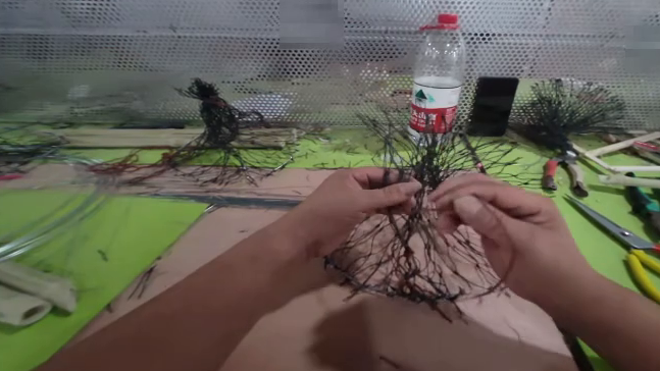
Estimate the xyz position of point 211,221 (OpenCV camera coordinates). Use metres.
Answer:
(-0.153, 0.057, 0.492)

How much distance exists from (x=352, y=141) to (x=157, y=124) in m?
0.478

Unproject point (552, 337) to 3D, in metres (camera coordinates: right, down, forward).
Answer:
(0.198, 0.176, 0.294)

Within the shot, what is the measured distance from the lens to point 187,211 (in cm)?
51.6

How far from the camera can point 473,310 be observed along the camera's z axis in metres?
0.324

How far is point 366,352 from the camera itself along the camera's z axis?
1.028 ft

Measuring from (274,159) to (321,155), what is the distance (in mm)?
86

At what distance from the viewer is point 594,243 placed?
1.195 ft

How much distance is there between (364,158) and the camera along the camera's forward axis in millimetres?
611

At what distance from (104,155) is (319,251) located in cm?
59.0

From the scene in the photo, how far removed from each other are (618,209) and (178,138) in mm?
792

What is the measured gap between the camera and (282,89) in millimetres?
1123

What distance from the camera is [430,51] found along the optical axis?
1.576 feet

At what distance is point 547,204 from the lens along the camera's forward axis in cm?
21.8

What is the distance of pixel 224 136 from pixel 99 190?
208mm

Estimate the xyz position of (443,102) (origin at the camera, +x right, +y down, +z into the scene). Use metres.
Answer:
(0.207, -0.202, 0.542)

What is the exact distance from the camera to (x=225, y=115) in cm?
60.7
